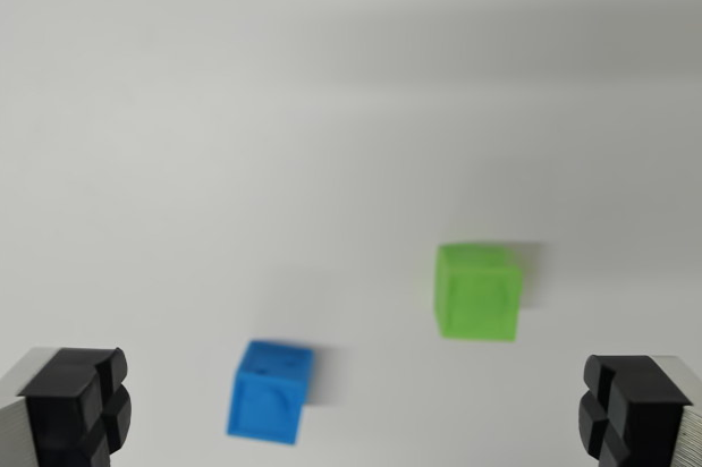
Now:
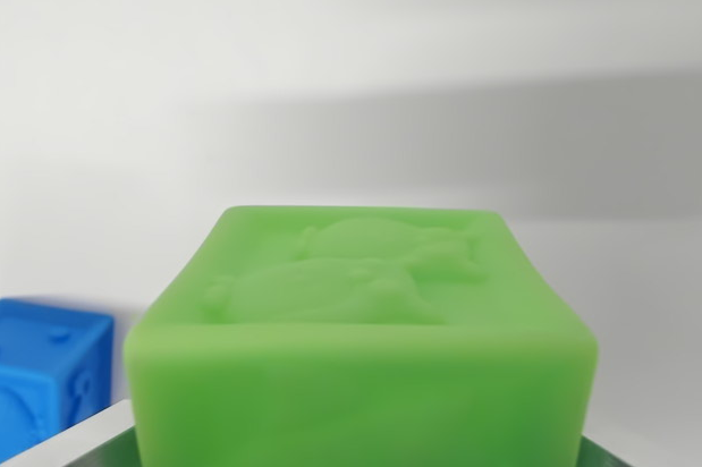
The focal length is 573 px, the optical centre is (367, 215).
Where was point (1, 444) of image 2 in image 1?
[263, 420]
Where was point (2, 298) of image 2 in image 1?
[251, 340]
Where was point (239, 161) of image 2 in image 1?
[391, 269]
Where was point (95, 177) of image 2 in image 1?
[313, 275]
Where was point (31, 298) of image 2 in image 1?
[268, 340]
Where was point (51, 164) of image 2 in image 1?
[291, 269]
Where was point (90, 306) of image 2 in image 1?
[300, 345]
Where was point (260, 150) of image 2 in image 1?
[402, 263]
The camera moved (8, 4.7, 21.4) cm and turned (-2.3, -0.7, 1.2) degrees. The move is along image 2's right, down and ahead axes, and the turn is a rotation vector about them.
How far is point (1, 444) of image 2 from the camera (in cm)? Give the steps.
Same point in image 1: (263, 420)
Lens distortion: small
Corrected for the turn = (263, 420) rotated by (2.3, 0.7, -1.2) degrees = (276, 396)
Disparity in x = 276 - 1 = 275 px
Pixels from centre = 276 - 367 = -91 px
Depth = (focal length · move right - pixels from centre · move ahead) / disparity = (573 · 8 - (-91) · 21.4) / 275 = (4584 - (-1947.4)) / 275 = 6531.4 / 275 = 23.8 cm
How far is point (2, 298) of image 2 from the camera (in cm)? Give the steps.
Same point in image 1: (251, 340)
Lens distortion: small
Corrected for the turn = (251, 340) rotated by (2.3, 0.7, -1.2) degrees = (262, 318)
Disparity in x = 262 - 2 = 260 px
Pixels from centre = 262 - 367 = -105 px
Depth = (focal length · move right - pixels from centre · move ahead) / disparity = (573 · 8 - (-105) · 21.4) / 260 = (4584 - (-2247)) / 260 = 6831 / 260 = 26.3 cm
